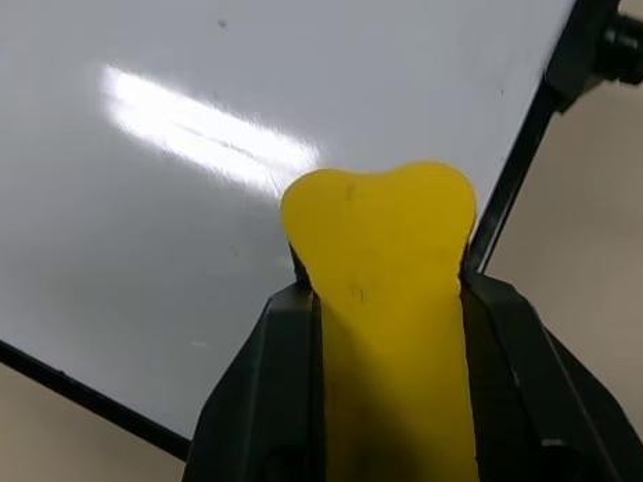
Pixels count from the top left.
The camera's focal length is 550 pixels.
Input: is the eraser at pixel (379,227) further away than 0.051 meters from cam
True or false?
Output: true
Input: Tell me the distance from the camera to pixel (288,162). Report lengths in m. Digits only.
Output: 0.12
Input: Along the viewing direction, how far away is pixel (226,110)? Report lengths in m. Digits only.
Output: 0.13
Input: Does the gap between the lens and pixel (632,457) exceed 0.1 meters? True or false?
Output: false
Input: Pixel (50,338) vs pixel (333,374): is the first one nearer the camera? True or false?
Output: false
